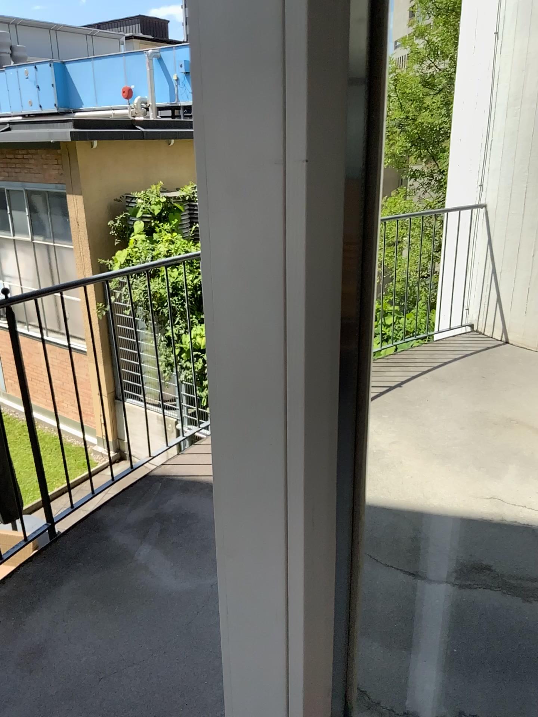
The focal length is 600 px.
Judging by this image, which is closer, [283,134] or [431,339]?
[283,134]

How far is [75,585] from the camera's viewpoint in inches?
86.7

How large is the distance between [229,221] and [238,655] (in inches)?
13.6

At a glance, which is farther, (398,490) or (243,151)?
(398,490)

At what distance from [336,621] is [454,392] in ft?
2.84

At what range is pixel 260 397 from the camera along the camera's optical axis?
0.38 m

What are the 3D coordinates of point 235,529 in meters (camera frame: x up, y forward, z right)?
(-0.13, 0.43, -0.02)

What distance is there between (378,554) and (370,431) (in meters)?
0.35

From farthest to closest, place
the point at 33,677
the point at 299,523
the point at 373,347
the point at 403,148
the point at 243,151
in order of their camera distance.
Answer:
the point at 33,677, the point at 373,347, the point at 403,148, the point at 299,523, the point at 243,151

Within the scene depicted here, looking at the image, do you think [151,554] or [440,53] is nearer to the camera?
[440,53]

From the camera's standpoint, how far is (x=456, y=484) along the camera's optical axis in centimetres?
118

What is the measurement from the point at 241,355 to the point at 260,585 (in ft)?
0.59

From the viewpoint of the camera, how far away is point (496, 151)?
1.06 m

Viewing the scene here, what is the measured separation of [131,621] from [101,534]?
21.1 inches

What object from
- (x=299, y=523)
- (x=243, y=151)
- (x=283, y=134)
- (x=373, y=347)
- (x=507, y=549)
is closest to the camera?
(x=283, y=134)

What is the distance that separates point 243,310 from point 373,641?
1.56m

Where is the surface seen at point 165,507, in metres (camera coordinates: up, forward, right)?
(-0.70, 2.67, -0.46)

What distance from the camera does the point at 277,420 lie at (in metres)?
0.37

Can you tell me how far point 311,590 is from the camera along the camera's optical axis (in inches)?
16.7

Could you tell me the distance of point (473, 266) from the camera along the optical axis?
113cm

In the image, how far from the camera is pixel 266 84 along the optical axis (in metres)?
0.31

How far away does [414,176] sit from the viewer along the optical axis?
1225 millimetres

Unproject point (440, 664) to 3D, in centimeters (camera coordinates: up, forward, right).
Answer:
(-98, 188, 54)
